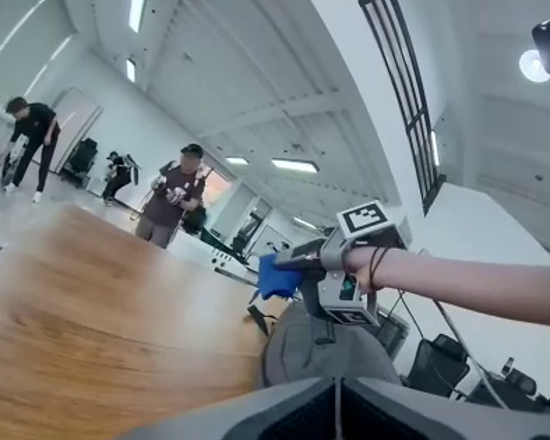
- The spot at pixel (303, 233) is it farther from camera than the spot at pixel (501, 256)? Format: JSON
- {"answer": true}
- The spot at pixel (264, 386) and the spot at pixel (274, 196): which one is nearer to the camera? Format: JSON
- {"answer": "spot at pixel (264, 386)"}
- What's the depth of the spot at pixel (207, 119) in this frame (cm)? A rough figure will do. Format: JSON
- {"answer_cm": 470}
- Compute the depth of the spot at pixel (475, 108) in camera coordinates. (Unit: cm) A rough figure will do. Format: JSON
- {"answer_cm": 273}
